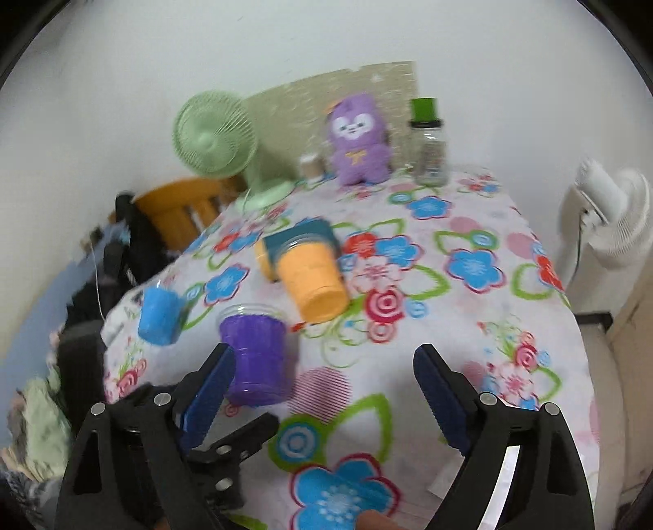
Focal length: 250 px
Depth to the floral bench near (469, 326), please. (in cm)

Close to 22.2 cm.

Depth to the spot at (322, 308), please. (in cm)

Close to 26.1 cm.

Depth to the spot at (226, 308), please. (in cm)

Close to 34.3 cm.

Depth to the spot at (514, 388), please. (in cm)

Close to 15.9 cm.

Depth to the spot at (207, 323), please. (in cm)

Close to 32.7 cm.

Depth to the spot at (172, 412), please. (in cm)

Close to 6.4 cm.

